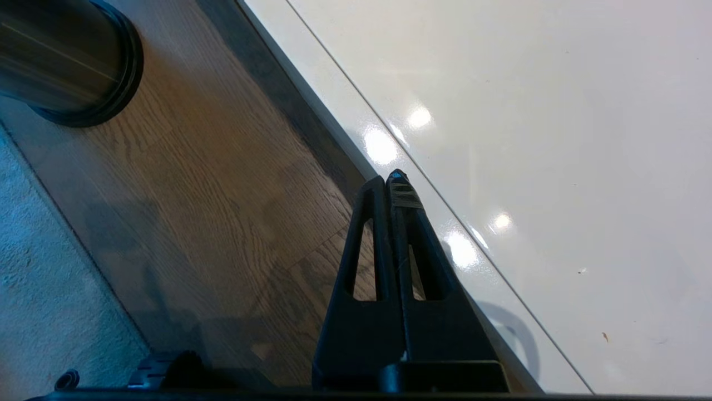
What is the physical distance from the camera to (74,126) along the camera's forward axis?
0.63 m

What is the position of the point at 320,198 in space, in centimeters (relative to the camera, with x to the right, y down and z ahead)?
(-5.6, -0.5, 59.2)

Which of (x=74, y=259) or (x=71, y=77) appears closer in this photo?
(x=71, y=77)

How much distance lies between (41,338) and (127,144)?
0.36 metres

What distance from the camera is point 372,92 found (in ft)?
0.66

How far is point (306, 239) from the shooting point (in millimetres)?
592

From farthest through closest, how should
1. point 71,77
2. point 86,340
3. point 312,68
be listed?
point 86,340, point 71,77, point 312,68

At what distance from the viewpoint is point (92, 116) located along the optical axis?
0.62m

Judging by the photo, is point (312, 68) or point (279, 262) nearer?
point (312, 68)

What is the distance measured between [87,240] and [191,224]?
190mm

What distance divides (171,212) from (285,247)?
8.21 inches

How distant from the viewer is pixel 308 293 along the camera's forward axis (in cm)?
58.9

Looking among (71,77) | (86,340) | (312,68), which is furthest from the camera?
(86,340)

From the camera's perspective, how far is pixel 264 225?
0.60 meters

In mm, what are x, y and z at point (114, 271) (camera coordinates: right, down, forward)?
(-414, 120, 613)

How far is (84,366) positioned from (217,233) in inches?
12.77

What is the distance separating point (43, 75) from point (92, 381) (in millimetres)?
516

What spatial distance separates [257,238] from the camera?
598 mm

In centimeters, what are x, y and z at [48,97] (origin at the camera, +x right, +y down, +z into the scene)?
(-47.1, -16.1, 54.7)

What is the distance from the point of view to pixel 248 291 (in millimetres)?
597

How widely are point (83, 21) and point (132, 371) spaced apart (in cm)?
56.9

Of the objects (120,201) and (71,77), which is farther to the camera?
(120,201)

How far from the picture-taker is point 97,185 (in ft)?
2.04
